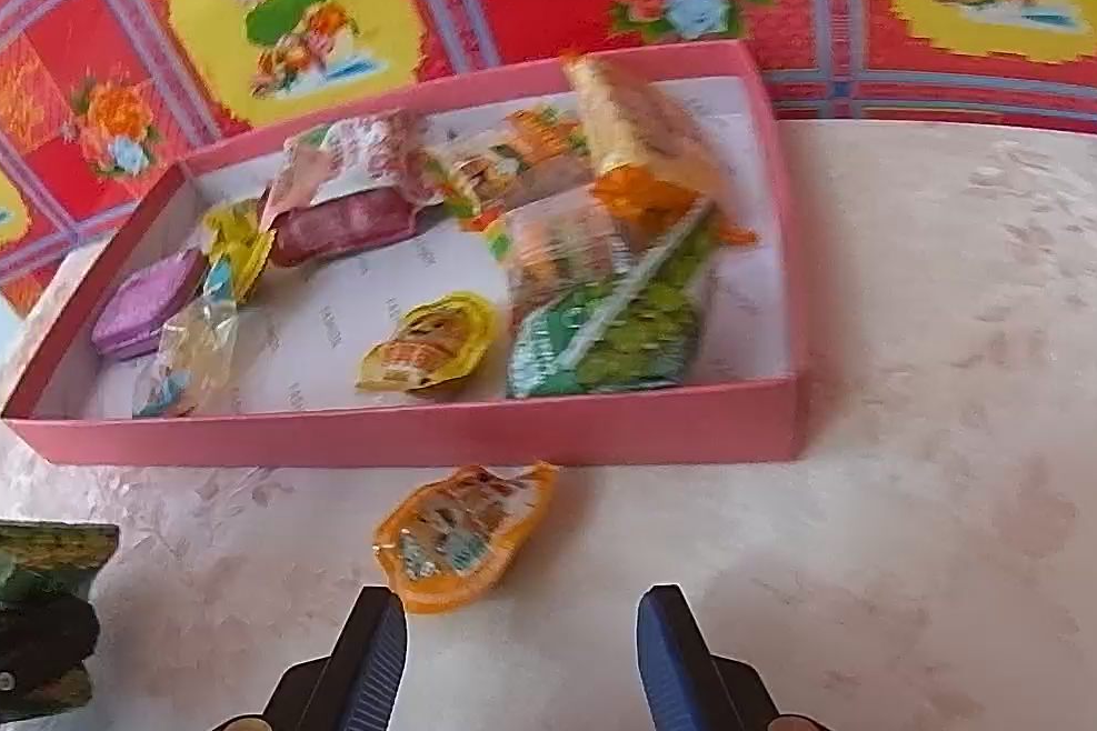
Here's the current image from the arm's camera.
What's the end-to-end length of the orange jelly cup?

4.3 cm

How far back from the lens is the pink box?

16.1 cm

What distance is there between the round table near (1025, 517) and the orange jelly cup near (464, 533)?

13.0 cm

